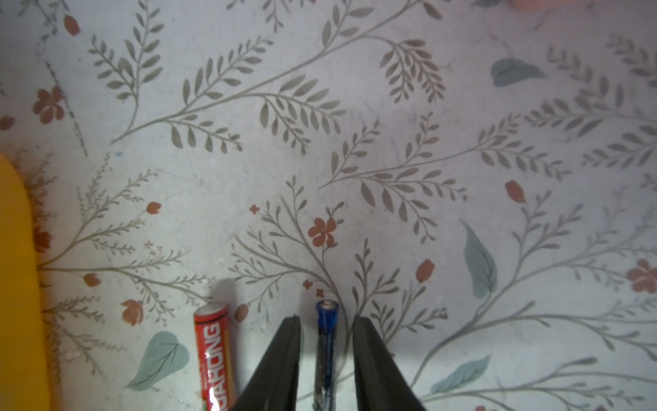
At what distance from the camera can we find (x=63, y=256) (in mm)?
111

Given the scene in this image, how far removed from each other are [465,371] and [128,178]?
0.576 ft

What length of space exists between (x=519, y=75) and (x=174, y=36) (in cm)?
15.8

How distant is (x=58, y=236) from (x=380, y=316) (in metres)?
0.16

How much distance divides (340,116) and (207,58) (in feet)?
0.22

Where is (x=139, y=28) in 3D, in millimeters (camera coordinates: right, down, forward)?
(-88, -76, 108)

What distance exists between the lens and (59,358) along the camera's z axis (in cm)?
11.1

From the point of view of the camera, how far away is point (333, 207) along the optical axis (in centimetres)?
10.4

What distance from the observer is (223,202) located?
0.11 meters

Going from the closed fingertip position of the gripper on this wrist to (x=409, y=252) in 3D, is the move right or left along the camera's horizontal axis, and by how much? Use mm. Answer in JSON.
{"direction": "right", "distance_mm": 37}

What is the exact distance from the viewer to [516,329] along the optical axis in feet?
0.33

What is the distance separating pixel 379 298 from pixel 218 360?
2.85 inches

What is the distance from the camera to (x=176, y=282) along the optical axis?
0.11 meters

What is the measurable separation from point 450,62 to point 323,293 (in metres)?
0.11

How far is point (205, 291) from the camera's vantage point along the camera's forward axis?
0.11 metres

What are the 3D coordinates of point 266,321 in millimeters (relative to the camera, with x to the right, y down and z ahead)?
(-27, 52, 106)

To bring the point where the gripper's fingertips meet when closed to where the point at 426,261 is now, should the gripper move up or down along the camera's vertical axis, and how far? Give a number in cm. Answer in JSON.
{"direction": "up", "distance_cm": 2.6}

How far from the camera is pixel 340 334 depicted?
0.342ft

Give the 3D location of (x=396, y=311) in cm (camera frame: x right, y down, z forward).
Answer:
(3.2, 4.6, 10.3)

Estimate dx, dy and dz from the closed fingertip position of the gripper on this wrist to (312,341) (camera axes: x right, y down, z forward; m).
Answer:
(-0.007, 0.009, 0.010)

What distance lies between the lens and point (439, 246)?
10.2 centimetres

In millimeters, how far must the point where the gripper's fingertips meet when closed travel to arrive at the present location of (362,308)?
19
